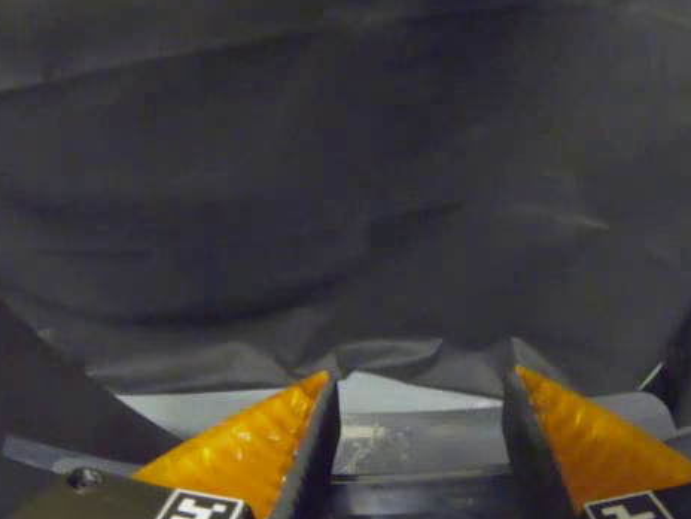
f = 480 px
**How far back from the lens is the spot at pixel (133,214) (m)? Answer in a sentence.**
In this image, the depth of the spot at pixel (133,214) is roughly 0.611 metres.

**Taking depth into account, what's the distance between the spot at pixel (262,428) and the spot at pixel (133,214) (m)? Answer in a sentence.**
The vector from the spot at pixel (262,428) to the spot at pixel (133,214) has a length of 0.568 metres.

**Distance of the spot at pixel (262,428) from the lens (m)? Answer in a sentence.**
The estimated depth of the spot at pixel (262,428) from the camera is 0.124 metres.

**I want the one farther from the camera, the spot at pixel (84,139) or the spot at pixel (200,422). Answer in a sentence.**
When the spot at pixel (84,139) and the spot at pixel (200,422) are compared by camera distance, the farther is the spot at pixel (200,422).

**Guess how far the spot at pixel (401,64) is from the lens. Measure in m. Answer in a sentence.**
The spot at pixel (401,64) lies at roughly 0.437 metres from the camera.

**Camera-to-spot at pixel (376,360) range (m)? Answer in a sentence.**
Along the camera's viewing axis, the spot at pixel (376,360) is 1.080 metres out.

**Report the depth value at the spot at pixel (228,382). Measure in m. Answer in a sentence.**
In this image, the depth of the spot at pixel (228,382) is roughly 1.163 metres.

